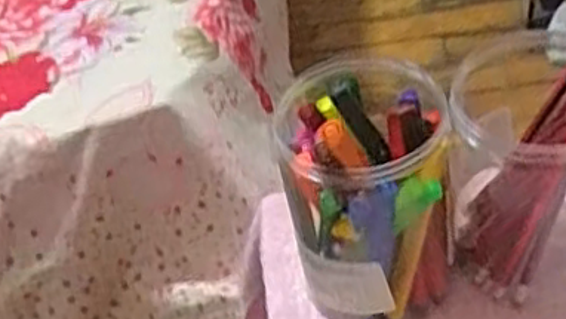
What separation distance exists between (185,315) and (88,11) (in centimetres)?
35.0

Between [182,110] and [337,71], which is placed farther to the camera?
[182,110]

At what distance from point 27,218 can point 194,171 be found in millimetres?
161

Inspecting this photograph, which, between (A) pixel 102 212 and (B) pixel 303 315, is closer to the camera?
(B) pixel 303 315

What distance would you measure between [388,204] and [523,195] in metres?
0.08

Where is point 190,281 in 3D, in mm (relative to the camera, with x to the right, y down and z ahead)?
(-91, 119, 881)

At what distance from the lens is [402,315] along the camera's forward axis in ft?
1.83

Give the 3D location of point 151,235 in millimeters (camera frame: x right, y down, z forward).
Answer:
(-127, 73, 873)

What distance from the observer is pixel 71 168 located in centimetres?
81.5

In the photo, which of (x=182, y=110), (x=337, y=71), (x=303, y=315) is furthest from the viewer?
(x=182, y=110)

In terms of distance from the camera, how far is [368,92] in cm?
54.0

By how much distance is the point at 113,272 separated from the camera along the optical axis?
0.88 m

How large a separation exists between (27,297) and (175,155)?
8.28 inches

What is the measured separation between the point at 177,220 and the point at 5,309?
19.0cm

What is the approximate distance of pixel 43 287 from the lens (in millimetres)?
872

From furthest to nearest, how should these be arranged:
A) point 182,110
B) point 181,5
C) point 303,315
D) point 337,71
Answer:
point 181,5 → point 182,110 → point 303,315 → point 337,71

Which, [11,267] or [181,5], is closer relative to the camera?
[11,267]

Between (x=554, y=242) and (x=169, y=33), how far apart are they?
499 millimetres

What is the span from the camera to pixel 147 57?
88.7cm

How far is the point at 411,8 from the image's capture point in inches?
69.94

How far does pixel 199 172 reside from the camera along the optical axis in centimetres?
83.5

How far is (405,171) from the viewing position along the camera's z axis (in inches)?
19.11

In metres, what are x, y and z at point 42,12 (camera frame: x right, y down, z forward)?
(-0.271, -0.165, 1.006)
